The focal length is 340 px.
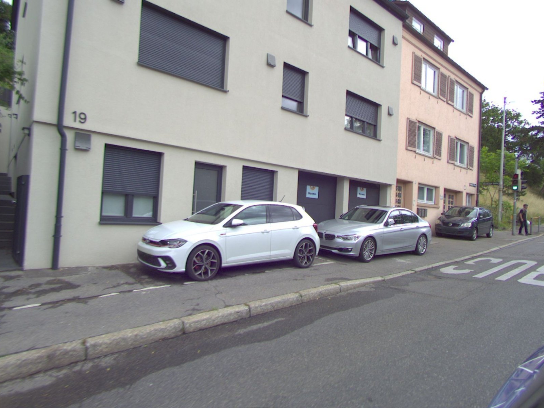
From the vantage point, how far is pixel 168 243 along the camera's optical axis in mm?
5816

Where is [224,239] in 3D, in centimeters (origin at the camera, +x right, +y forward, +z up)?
(-89, 627, -63)

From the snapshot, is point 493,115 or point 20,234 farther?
point 493,115

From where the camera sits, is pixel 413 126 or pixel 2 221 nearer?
pixel 2 221

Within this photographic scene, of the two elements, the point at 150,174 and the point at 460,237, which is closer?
the point at 150,174

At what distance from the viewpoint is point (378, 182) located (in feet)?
44.8

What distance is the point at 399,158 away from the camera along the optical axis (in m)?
14.6

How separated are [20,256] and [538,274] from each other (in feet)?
36.0

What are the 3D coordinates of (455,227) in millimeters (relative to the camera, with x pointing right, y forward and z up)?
(8102, 15283, -1005)

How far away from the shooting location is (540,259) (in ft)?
33.8

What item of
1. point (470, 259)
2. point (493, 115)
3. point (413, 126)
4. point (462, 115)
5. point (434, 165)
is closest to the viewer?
point (470, 259)

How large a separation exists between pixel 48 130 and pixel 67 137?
1.08ft

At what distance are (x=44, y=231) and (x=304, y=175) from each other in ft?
24.9

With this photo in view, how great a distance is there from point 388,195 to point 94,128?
11342 mm

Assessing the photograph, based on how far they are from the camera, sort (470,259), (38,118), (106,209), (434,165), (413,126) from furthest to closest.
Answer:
1. (434,165)
2. (413,126)
3. (470,259)
4. (106,209)
5. (38,118)

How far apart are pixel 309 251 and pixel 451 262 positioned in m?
4.71

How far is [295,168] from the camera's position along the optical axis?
1035cm

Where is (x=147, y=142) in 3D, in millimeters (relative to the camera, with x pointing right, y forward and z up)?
(-2761, 7371, 1309)

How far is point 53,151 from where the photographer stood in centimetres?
622

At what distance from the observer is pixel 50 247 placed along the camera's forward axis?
6202 mm

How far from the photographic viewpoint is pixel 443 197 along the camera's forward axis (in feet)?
57.0

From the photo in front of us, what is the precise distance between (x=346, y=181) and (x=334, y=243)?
160 inches

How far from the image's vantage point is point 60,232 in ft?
20.2
